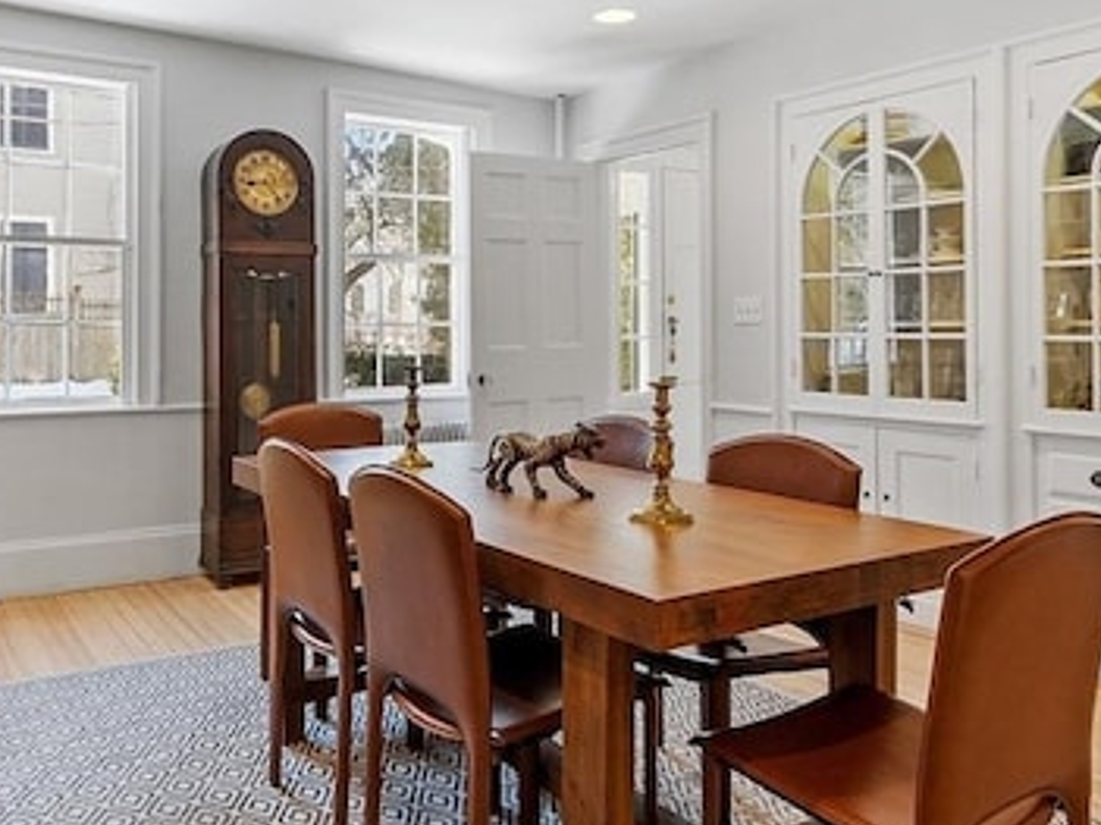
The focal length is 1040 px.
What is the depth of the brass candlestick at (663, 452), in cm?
215.4
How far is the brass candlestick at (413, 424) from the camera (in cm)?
299.3
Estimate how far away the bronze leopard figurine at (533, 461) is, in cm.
249.6
